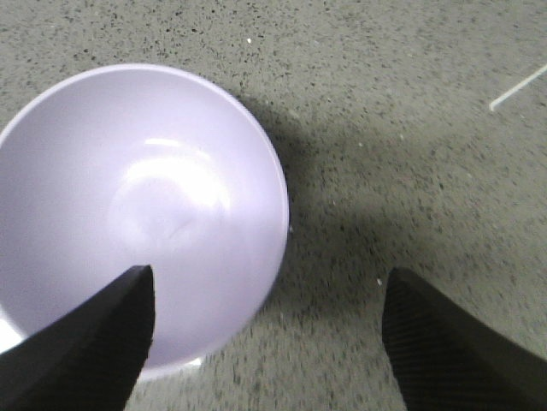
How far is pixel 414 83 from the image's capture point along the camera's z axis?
268 millimetres

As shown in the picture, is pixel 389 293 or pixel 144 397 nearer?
pixel 389 293

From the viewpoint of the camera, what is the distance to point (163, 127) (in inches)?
8.91

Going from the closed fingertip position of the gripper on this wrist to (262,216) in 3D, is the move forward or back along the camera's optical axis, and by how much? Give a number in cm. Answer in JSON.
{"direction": "forward", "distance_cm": 8.3}

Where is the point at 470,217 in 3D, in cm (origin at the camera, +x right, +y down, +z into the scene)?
(11.9, 1.5, 25.6)

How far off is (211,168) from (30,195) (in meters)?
0.088

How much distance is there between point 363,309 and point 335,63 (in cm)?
15.0

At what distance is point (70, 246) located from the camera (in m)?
0.214

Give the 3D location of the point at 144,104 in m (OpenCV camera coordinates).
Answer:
(-0.064, -0.044, 0.214)

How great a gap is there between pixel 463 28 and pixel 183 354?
10.14 inches

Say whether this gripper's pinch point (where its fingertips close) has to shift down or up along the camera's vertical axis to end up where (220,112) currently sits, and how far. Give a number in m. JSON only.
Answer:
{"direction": "up", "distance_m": 0.068}

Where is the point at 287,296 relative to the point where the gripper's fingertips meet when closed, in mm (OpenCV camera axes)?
(9, 29, 119)

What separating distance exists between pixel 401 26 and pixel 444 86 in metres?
0.048

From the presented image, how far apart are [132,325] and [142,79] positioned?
13.4cm

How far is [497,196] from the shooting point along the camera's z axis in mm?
260

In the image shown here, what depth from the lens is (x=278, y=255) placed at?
0.184 metres

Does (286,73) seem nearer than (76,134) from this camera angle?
No

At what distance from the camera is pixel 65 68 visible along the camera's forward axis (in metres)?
0.251

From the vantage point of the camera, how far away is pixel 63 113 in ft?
0.658

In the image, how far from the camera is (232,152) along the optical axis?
21.8 cm

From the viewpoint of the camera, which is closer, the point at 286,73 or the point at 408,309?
the point at 408,309

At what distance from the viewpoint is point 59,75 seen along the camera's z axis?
250 mm

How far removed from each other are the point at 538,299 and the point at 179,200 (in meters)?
0.216

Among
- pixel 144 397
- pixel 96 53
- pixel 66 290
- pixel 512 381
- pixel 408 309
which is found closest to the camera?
pixel 512 381

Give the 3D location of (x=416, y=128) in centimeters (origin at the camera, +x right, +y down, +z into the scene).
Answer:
(8.9, -3.9, 26.3)

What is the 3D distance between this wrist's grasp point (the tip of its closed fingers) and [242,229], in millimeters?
101

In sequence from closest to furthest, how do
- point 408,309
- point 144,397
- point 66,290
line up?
1. point 408,309
2. point 66,290
3. point 144,397
